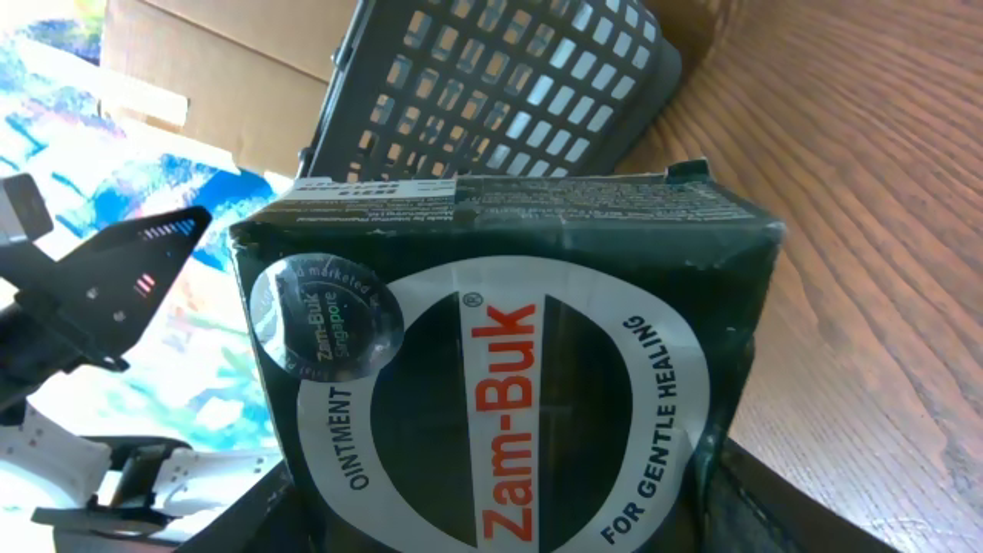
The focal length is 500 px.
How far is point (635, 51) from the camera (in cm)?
42.2
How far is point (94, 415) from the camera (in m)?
1.300
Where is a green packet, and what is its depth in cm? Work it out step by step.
Position in the image: (503, 320)
Endpoints: (262, 376), (753, 353)
Size in the image = √((753 − 262)² + (376 − 353)²) = 492 px
Real size ≈ 6.9 cm
Depth = focal length × real size ÷ size in the image = 500 × 6.9 ÷ 492 = 7.0 cm
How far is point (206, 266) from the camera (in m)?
1.076
